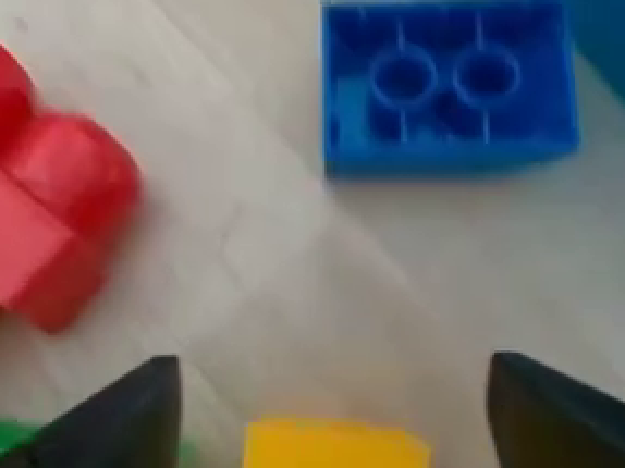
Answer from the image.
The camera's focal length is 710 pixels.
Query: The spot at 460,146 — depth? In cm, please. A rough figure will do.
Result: It's 14 cm away.
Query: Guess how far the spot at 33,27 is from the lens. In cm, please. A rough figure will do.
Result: Somewhere near 18 cm.
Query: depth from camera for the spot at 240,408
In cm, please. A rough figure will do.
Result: It's roughly 15 cm from the lens.
